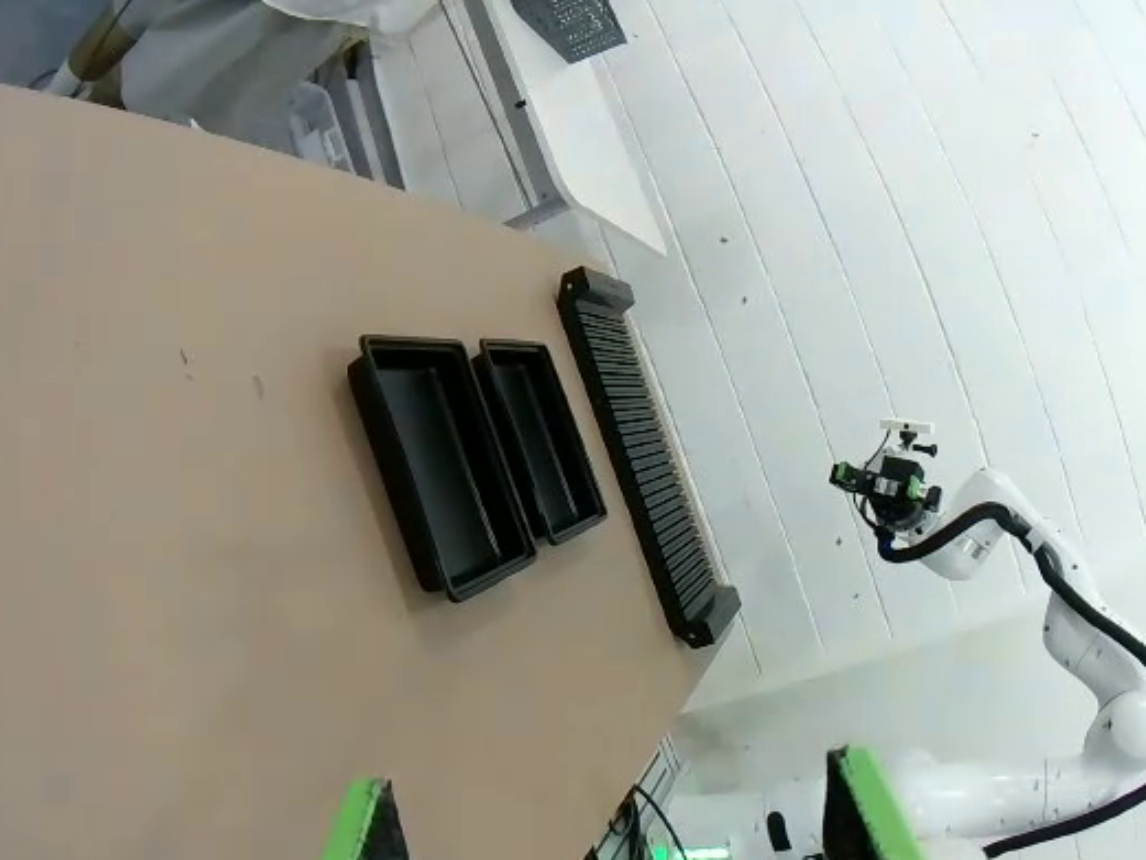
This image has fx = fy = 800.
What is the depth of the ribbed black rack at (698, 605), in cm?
95.3
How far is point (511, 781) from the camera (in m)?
0.548
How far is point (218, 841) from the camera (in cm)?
31.4
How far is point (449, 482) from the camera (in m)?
0.593
